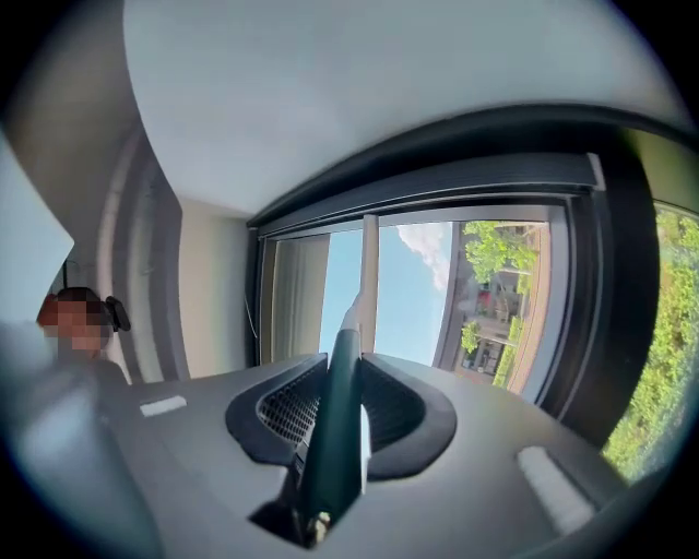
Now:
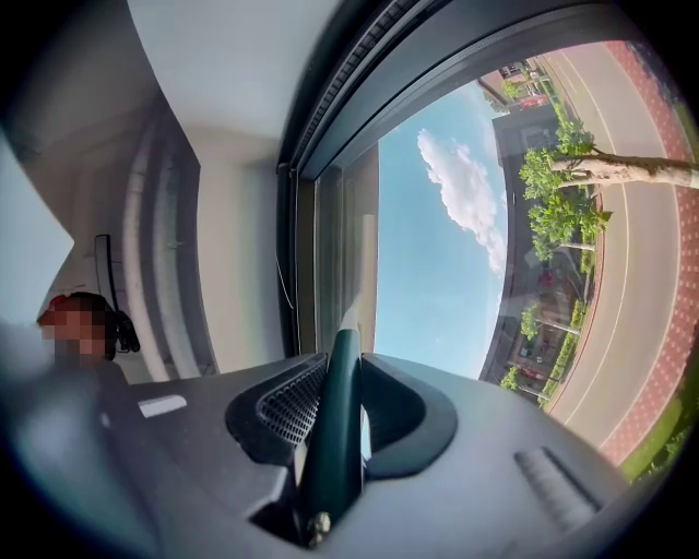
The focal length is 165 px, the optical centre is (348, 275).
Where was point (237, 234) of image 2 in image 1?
[212, 276]
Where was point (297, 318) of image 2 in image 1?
[259, 346]
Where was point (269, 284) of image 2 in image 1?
[236, 316]
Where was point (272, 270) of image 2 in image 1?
[239, 305]
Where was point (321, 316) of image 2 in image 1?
[276, 341]
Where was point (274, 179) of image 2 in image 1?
[245, 233]
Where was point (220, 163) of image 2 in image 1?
[201, 215]
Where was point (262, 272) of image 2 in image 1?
[231, 306]
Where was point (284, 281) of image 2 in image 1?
[251, 316]
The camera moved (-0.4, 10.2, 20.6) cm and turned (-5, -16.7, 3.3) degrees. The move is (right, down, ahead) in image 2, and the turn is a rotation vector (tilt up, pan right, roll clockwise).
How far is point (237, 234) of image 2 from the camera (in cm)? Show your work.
Match in image 1: (212, 276)
Lens distortion: too large to triangulate
Estimated depth ≈ 44.2 cm
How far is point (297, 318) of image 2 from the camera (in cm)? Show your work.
Match in image 1: (259, 346)
Lens distortion: too large to triangulate
Estimated depth ≈ 43.5 cm
